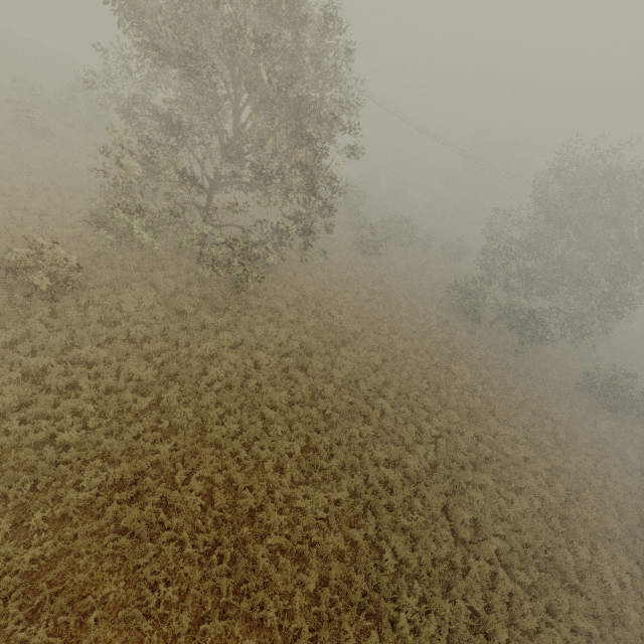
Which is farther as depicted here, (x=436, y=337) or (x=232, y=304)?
(x=436, y=337)

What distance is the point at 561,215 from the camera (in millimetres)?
21531

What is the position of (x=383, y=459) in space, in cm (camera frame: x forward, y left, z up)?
(1360, -261, -580)

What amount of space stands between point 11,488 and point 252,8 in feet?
48.5

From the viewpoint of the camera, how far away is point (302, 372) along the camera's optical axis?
50.7ft

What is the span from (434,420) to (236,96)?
57.2 feet

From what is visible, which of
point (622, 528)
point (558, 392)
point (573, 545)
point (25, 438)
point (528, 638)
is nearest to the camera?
point (25, 438)

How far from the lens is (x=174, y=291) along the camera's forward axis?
15883 millimetres

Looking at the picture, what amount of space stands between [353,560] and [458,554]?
3.87 meters

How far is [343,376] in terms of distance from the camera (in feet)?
52.2

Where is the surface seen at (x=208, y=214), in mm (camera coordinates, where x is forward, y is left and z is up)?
(13609, 4785, 4529)

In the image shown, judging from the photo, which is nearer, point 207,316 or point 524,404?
point 207,316

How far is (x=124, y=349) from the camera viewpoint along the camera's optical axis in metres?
12.3

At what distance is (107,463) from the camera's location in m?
9.40

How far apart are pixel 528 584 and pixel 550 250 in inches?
883

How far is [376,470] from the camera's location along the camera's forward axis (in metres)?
12.9

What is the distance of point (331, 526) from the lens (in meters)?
10.7

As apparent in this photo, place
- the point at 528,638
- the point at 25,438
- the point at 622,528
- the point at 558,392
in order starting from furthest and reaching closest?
1. the point at 558,392
2. the point at 622,528
3. the point at 528,638
4. the point at 25,438

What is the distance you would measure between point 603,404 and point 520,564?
809 inches

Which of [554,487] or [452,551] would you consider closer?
[452,551]

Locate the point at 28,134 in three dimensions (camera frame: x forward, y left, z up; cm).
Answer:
(2045, 1863, 1192)

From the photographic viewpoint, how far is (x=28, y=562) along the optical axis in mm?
7180
